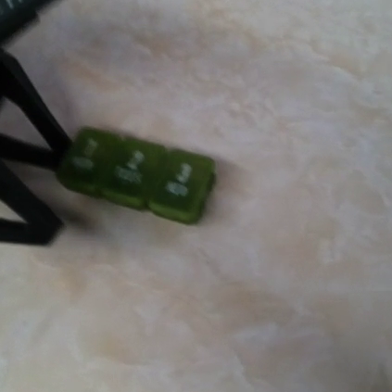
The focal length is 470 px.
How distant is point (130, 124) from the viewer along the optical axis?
31.5 centimetres

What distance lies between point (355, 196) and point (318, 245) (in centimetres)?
4.1

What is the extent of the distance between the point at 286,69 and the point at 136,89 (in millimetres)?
107

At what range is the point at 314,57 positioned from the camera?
332mm

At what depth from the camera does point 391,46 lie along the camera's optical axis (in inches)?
13.14

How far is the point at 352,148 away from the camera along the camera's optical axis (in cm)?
29.1

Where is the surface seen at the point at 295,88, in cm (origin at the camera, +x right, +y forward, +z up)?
(6.8, 31.9, 7.4)

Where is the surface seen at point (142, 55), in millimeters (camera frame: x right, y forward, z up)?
(-40, 348, 106)

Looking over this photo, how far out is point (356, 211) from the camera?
269 mm

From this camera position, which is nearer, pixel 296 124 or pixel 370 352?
pixel 370 352

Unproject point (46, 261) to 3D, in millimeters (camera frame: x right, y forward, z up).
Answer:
(-87, 268, -38)

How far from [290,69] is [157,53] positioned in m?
0.100

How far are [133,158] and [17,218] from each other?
0.085 m

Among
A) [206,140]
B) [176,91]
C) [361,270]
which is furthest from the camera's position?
[176,91]

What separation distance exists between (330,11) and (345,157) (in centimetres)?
14.2

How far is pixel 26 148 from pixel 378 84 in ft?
0.795

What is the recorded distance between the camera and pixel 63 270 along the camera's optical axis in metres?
0.264

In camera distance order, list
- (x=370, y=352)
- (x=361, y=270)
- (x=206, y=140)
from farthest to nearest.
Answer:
(x=206, y=140), (x=361, y=270), (x=370, y=352)

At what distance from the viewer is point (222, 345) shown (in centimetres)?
23.7

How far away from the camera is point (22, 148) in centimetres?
28.9

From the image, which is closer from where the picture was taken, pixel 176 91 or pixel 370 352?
pixel 370 352

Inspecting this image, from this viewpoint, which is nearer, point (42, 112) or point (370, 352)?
point (370, 352)

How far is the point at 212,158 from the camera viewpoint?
295 mm
